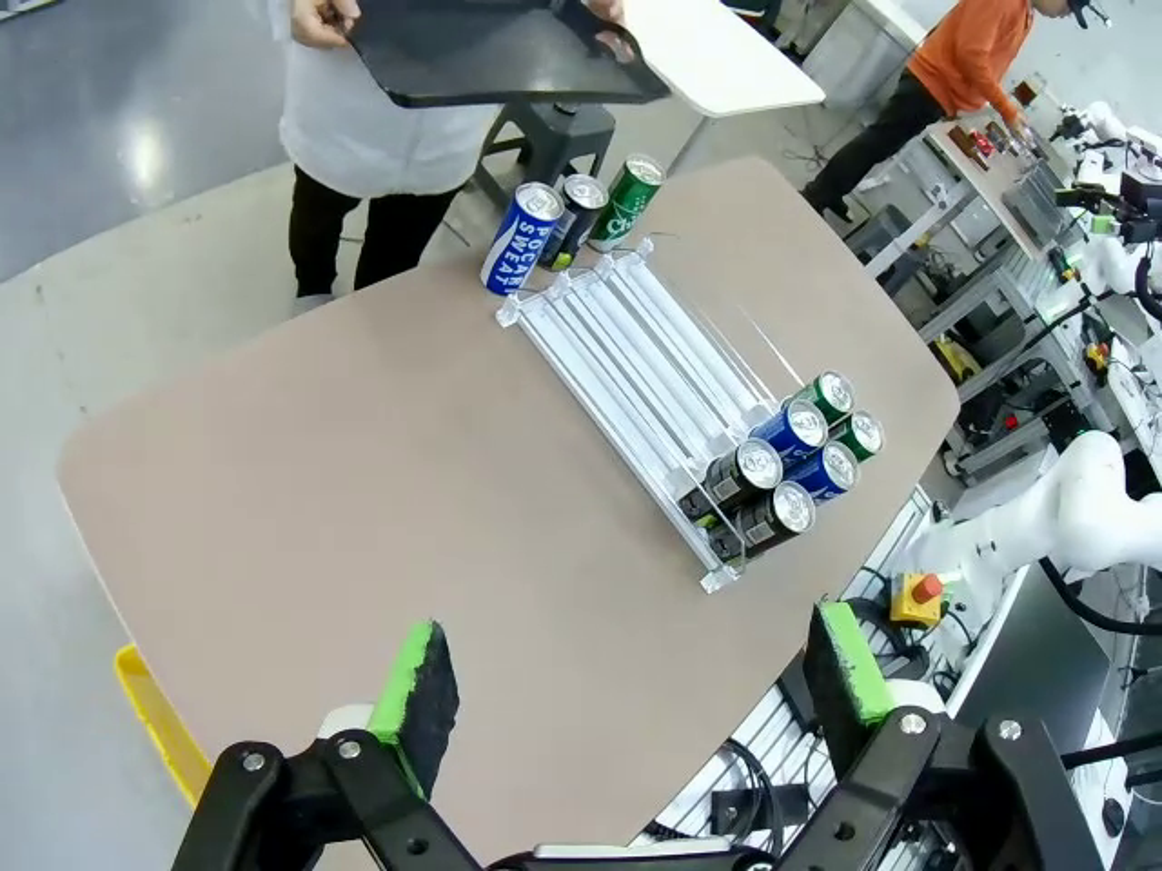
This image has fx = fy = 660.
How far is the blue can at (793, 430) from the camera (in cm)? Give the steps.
Actual size ≈ 5.3 cm
Opposite edges: (776, 414), (814, 451)
Size in pixels = √((814 − 776)² + (451 − 414)²) = 53 px
Distance = focal length × actual size / size in pixels = 660 × 5.3 / 53 = 66.0 cm
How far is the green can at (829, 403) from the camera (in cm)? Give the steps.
Actual size ≈ 5.0 cm
Opposite edges: (811, 382), (842, 418)
Size in pixels = √((842 − 811)² + (418 − 382)²) = 48 px
Distance = focal length × actual size / size in pixels = 660 × 5.0 / 48 = 68.8 cm
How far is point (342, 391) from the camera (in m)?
0.599
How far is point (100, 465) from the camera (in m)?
0.472
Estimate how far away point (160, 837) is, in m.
0.983
